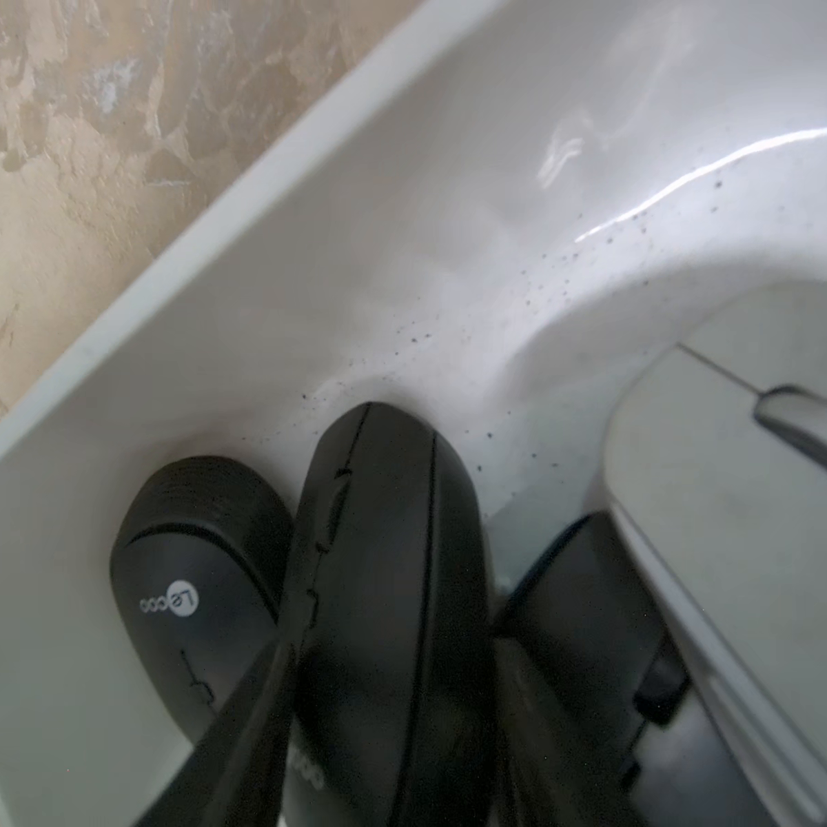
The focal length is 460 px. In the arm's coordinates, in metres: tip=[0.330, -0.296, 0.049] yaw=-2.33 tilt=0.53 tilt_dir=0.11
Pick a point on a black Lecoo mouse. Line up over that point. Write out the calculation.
Black Lecoo mouse: at (191, 566)
Going straight down, the gripper lands at: (396, 663)
Offset right in the image ≈ -0.054 m
Offset up in the image ≈ 0.011 m
Image right, in the arm's axes = (cos(yaw), sin(yaw)) = (cos(-2.33), sin(-2.33)) = (-0.688, -0.725)
Image up, in the arm's axes = (-sin(yaw), cos(yaw)) = (0.725, -0.688)
Move = offset right × image right + offset up × image up = -0.054 × (-0.688, -0.725) + 0.011 × (0.725, -0.688) = (0.045, 0.032) m
New position = tip + move = (0.330, -0.296) + (0.045, 0.032) = (0.375, -0.264) m
Length of the move = √(0.045² + 0.032²) = 0.055 m
Lined up before moving (within 0.02 m)? 0.055 ≥ 0.02, so no
